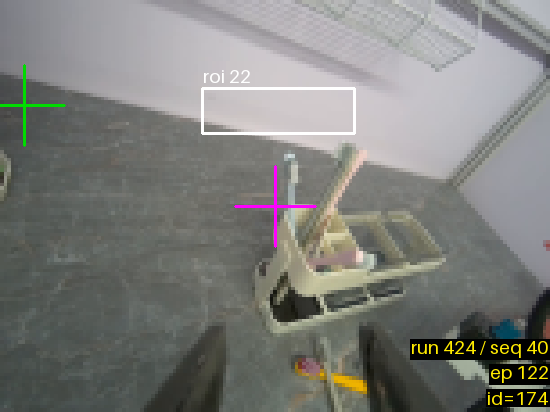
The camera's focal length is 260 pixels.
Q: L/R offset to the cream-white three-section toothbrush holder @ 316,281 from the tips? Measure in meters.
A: right by 0.025
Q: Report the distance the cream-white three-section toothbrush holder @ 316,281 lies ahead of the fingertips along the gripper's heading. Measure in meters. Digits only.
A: 0.114
